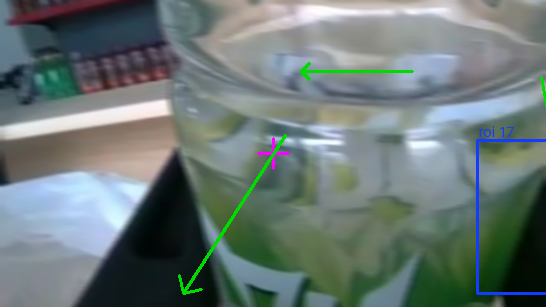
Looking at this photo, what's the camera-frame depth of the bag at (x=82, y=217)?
The bag at (x=82, y=217) sits about 46.6 cm away.
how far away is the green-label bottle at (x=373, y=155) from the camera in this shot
Around 6.8 cm.
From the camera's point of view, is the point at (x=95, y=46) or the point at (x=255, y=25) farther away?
The point at (x=95, y=46) is the farther one.
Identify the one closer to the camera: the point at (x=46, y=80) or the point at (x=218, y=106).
I'd say the point at (x=218, y=106).
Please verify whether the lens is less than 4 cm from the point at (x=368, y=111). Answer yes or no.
no
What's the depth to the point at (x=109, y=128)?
Around 68.9 cm.
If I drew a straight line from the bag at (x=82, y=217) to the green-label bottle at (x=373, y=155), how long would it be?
They're about 44.0 cm apart.
